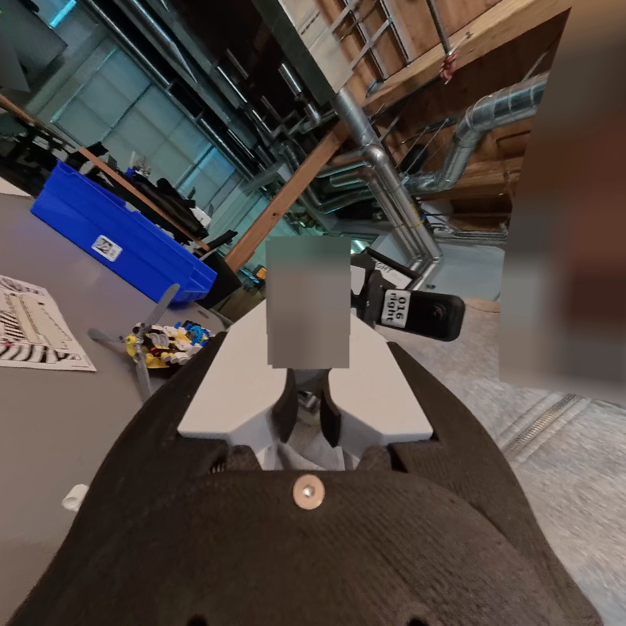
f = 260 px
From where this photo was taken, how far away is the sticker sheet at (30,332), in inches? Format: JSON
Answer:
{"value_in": 8.6}
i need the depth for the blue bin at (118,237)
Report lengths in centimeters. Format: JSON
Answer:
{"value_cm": 47.4}
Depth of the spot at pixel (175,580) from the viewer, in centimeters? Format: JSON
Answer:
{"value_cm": 4.0}
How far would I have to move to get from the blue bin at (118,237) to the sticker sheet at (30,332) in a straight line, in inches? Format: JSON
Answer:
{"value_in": 12.5}
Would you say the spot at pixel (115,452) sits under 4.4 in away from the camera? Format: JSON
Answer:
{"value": true}
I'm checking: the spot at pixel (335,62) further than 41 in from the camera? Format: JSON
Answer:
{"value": true}
